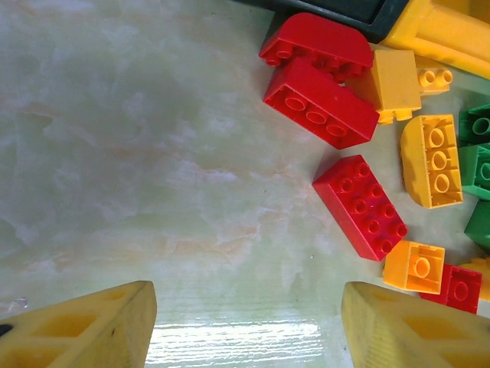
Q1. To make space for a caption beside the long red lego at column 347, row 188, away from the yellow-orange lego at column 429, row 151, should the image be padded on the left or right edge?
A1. left

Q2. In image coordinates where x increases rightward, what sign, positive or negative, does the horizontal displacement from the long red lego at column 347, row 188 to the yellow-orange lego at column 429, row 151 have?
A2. positive

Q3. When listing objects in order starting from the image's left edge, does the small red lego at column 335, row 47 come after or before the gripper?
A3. after

